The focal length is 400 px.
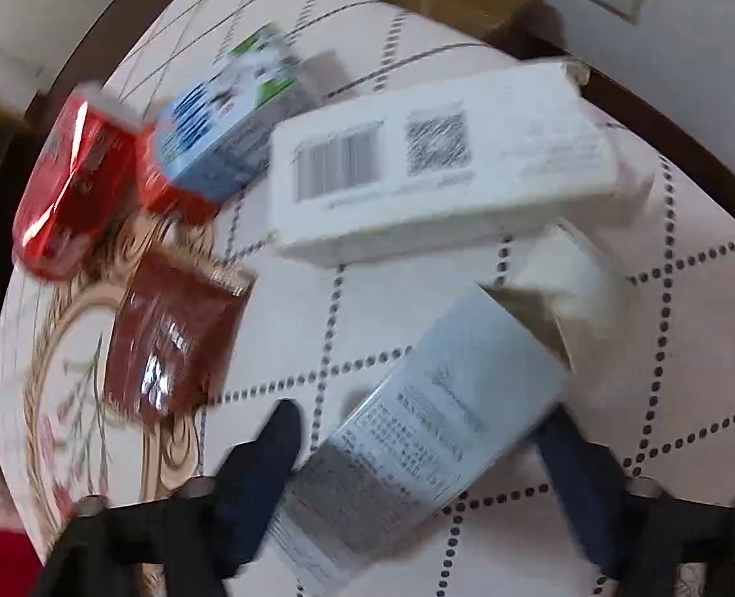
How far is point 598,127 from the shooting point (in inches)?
3.55

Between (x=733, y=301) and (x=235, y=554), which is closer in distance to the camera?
(x=235, y=554)

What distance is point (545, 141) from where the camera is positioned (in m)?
0.095

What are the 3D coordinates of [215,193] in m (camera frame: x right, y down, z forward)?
(-0.070, -0.047, 0.169)

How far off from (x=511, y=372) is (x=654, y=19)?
1.575 ft

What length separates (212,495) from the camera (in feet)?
0.248

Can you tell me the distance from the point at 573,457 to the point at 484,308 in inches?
1.66

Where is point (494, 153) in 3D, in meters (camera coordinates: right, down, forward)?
(0.033, -0.039, 0.099)

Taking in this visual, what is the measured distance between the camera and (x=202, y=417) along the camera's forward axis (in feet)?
0.547

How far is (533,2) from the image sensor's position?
1.225 ft

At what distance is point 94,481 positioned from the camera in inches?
7.92

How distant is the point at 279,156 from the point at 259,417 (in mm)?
100

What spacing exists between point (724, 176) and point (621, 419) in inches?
21.51

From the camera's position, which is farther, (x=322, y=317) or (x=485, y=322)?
(x=322, y=317)

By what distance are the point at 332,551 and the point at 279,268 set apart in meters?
0.107

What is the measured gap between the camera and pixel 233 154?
0.155 meters

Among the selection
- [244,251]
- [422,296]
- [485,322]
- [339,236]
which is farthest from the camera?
[244,251]

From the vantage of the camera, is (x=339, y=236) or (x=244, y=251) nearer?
(x=339, y=236)

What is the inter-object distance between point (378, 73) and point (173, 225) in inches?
4.90

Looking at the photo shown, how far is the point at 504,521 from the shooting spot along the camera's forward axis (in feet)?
0.381

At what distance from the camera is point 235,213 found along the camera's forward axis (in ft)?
0.569

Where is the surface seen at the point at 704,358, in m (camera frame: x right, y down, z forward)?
(0.110, 0.020, 0.098)

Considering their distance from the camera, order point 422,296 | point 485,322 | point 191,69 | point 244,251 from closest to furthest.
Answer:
point 485,322, point 422,296, point 244,251, point 191,69
